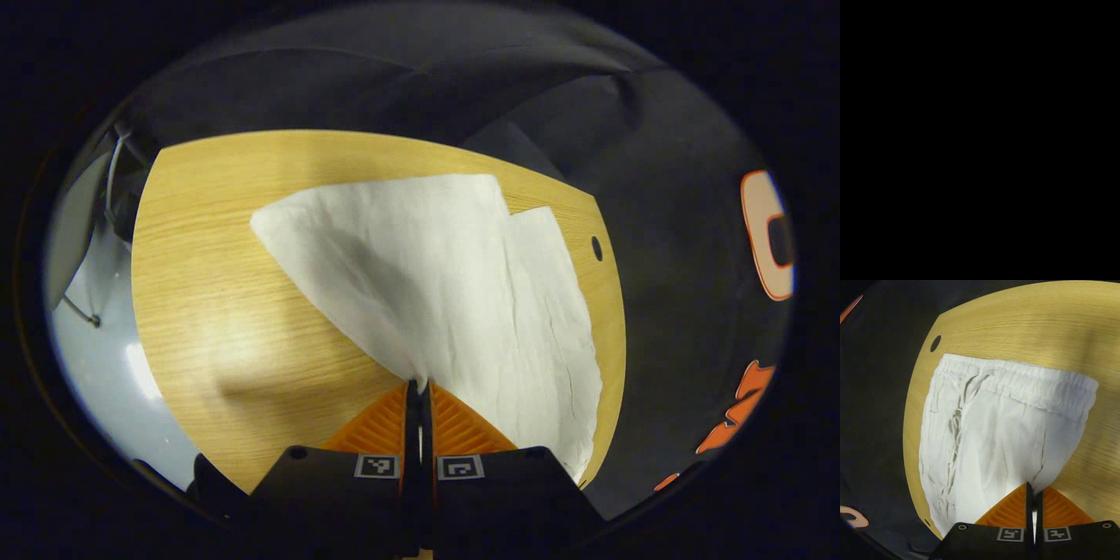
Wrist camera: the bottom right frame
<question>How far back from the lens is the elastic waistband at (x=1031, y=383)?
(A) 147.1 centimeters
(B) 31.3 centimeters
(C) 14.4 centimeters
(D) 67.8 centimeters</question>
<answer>(C) 14.4 centimeters</answer>
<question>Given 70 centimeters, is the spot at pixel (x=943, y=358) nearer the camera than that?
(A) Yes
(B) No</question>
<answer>(A) Yes</answer>
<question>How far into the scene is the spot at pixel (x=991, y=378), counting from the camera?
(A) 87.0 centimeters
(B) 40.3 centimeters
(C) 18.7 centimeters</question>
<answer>(C) 18.7 centimeters</answer>
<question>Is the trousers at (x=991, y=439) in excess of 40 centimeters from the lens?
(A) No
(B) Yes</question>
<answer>(A) No</answer>
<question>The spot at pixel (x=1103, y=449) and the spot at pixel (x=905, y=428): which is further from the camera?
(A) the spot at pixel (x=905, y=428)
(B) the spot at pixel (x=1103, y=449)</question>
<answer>(A) the spot at pixel (x=905, y=428)</answer>
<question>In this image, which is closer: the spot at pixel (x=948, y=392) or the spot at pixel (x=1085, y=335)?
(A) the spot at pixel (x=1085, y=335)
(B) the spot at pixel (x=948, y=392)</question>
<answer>(A) the spot at pixel (x=1085, y=335)</answer>
